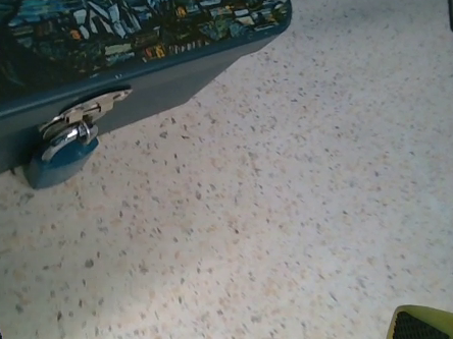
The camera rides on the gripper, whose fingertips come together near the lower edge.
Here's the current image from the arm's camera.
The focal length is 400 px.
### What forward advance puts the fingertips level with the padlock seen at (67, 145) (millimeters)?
61 millimeters.

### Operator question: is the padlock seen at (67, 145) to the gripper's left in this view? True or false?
True.

